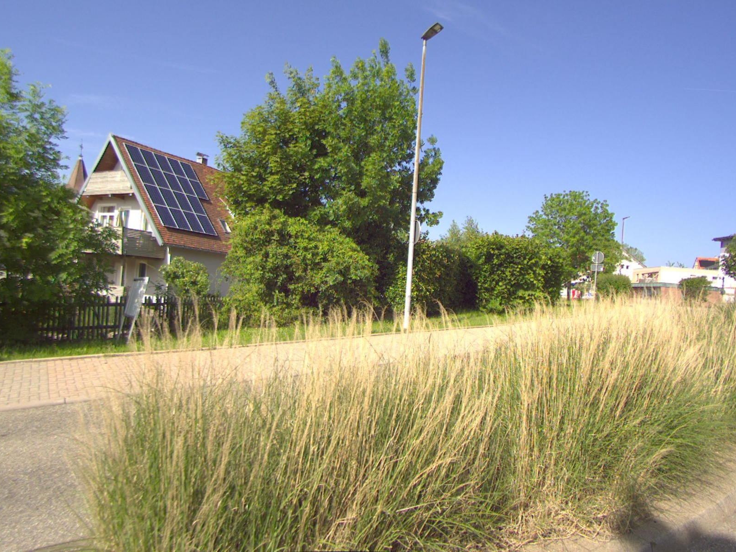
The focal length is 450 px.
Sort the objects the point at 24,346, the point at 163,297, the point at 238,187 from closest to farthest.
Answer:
the point at 24,346, the point at 163,297, the point at 238,187

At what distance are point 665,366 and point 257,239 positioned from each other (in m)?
10.0

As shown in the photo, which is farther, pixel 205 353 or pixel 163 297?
pixel 163 297

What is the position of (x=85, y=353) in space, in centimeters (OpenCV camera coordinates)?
(-454, 120, 704)

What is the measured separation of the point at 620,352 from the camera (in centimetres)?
297

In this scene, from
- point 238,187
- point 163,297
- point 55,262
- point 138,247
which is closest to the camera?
point 55,262

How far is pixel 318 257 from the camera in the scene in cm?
1244

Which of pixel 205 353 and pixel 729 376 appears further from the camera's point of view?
pixel 205 353

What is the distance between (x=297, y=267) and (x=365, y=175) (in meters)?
3.05

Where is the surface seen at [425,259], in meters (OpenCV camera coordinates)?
(1.79, -0.50, 14.43)

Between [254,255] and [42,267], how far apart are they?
185 inches

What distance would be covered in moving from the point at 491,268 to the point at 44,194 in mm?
14381

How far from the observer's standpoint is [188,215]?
27199 mm

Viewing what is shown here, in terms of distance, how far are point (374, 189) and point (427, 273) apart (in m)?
3.62

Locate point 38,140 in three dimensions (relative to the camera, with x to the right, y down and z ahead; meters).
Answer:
(-6.16, -2.43, 8.17)

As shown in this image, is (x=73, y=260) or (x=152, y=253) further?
(x=152, y=253)

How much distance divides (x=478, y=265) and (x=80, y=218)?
13.5 metres

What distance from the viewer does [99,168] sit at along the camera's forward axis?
27070mm

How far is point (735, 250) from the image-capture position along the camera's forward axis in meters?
47.9

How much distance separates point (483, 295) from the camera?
17969mm

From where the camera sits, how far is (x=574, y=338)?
9.54ft

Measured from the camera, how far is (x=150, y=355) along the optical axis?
728cm

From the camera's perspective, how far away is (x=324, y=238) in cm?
1251
